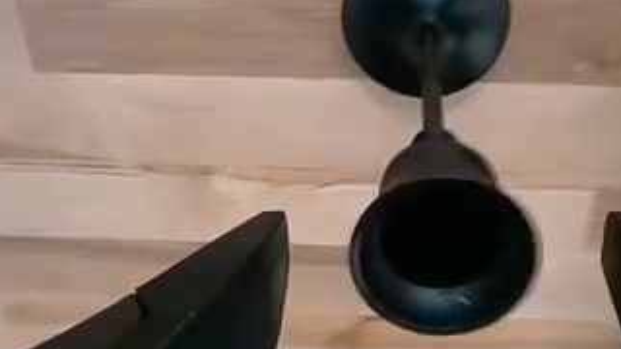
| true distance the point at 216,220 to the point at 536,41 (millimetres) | 177 |
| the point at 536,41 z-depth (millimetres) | 253 |
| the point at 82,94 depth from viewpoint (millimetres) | 301 |
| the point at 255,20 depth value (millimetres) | 269 |
